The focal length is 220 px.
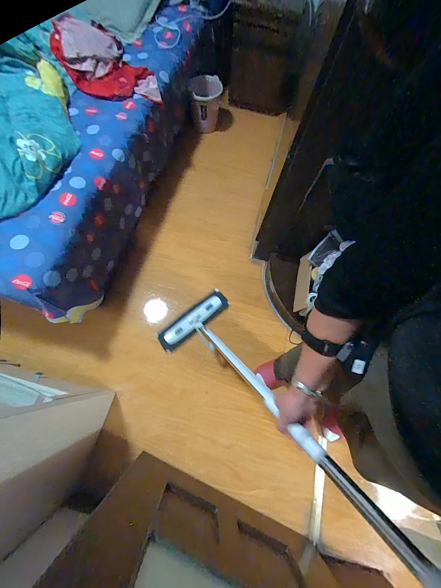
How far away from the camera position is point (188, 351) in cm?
111.6

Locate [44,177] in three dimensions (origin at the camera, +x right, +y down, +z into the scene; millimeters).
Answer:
(-637, -420, 810)

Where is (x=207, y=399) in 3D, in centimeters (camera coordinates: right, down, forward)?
(-6.0, 50.1, 106.9)

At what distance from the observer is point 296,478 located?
96.6cm

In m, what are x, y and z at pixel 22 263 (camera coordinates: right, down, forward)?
(-0.669, -0.102, 0.760)

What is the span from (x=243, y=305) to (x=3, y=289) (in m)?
0.970

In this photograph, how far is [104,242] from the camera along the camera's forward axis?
3.320 ft

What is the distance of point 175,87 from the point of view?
3.768ft

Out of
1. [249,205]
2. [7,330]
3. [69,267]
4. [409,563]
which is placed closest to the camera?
[409,563]

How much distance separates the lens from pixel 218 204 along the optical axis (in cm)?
131.7

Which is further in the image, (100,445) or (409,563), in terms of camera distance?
(100,445)

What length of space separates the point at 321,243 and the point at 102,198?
963mm

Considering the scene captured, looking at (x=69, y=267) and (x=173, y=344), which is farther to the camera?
(x=173, y=344)

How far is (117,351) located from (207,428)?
1.887 feet

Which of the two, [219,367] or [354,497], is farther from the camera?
[219,367]

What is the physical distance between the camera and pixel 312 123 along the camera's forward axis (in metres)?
0.629

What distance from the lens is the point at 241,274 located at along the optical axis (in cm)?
131.0

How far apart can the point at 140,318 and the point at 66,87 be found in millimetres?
1107

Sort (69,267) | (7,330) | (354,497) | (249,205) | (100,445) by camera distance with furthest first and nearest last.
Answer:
(249,205)
(7,330)
(100,445)
(69,267)
(354,497)

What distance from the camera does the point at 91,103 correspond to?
1.038 m

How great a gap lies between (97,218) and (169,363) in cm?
73.5

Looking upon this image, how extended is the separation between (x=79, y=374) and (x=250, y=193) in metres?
1.372

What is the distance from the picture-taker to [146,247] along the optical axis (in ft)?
4.141
